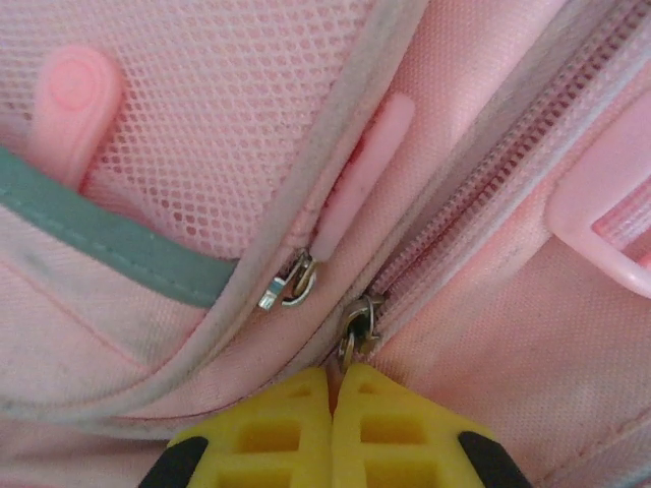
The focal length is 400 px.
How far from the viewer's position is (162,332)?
7.7cm

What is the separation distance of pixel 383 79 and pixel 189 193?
4.1 cm

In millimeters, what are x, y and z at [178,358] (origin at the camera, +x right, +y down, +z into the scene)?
(-29, 23, 78)

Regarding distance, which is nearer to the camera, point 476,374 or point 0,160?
point 0,160

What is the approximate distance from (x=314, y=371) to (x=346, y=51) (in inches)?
2.53

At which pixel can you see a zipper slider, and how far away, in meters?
[360, 323], 0.086 meters

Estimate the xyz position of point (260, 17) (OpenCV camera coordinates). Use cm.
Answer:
(-1.1, -3.8, 6.6)

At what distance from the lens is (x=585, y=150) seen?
6.9 centimetres

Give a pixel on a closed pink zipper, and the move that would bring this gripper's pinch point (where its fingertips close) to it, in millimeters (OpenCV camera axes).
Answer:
[488,174], offset (28, -47, -21)

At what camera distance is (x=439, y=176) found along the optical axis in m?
0.07

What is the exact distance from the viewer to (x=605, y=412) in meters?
0.08

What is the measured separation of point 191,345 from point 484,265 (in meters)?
0.06

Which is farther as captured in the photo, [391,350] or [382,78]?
[391,350]

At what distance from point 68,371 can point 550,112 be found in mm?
105

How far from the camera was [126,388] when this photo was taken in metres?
0.08

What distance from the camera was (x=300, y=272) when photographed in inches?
3.10

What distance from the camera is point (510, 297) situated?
85 millimetres

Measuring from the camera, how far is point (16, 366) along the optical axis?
0.271 feet
